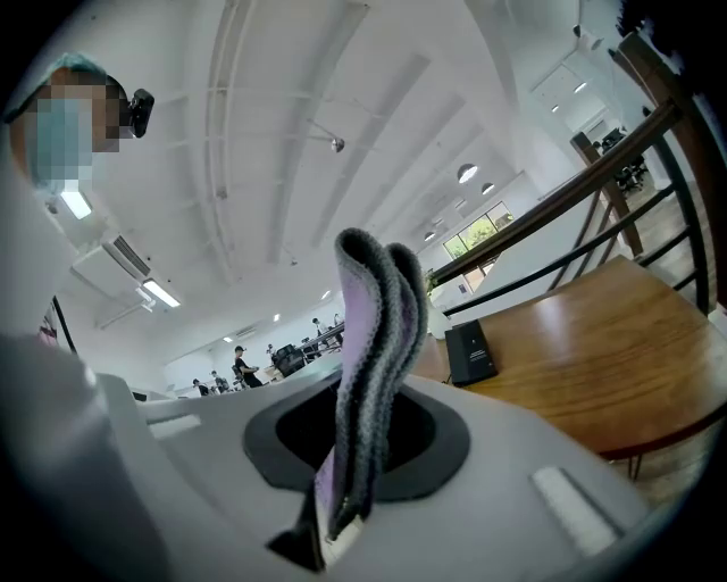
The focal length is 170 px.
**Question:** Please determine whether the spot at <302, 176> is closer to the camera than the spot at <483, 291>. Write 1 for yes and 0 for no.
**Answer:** 0

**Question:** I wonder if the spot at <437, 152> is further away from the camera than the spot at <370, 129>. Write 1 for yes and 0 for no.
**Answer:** 1

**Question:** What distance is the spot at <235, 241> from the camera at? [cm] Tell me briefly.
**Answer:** 347 centimetres from the camera.

